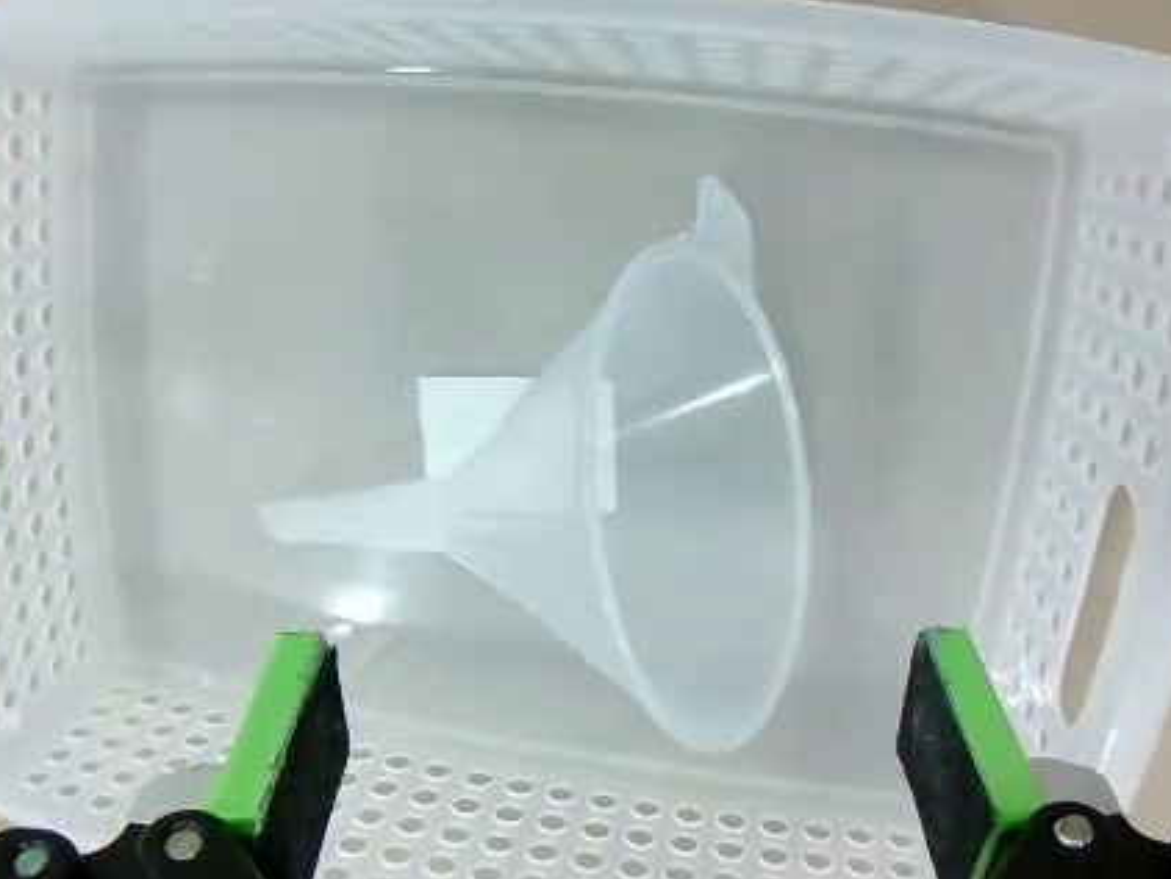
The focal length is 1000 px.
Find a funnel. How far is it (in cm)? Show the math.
Pixel: (670, 580)
Edge pixels: (523, 395), (764, 720)
Span in pixels = sqrt((764 - 523)^2 + (720 - 395)^2) = 405 px
Actual span ≈ 10.9 cm
Distance = focal length * actual span / span in pixels = 1000 * 10.9 / 405 = 26.9 cm
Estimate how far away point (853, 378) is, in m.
0.236
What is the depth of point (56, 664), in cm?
27.4
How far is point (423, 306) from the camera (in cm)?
25.1
